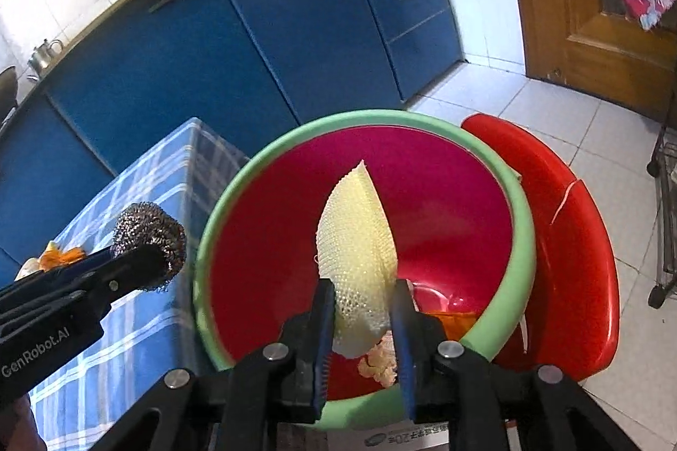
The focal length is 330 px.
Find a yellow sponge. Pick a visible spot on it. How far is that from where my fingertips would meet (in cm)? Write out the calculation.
Where the fingertips would meet: at (364, 294), depth ≈ 12.9 cm
Yellow sponge: at (358, 246), depth ≈ 12.7 cm
Forward = object depth − fingertip depth = 12.7 − 12.9 = -0.2 cm
Right of the fingertips ≈ -0.2 cm
Down from the fingertips ≈ -2.0 cm
Straight-line distance = √(forward² + right² + down²) = √((-0.2)² + (-0.2)² + (-2.0)²) = 2.0 cm
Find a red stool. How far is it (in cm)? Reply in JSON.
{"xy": [577, 246], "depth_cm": 20.1}
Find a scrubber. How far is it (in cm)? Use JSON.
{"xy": [151, 235], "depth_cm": 15.0}
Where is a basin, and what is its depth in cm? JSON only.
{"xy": [521, 246], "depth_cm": 15.2}
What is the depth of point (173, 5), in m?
0.532
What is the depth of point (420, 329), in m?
0.089
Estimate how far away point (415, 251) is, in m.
0.385
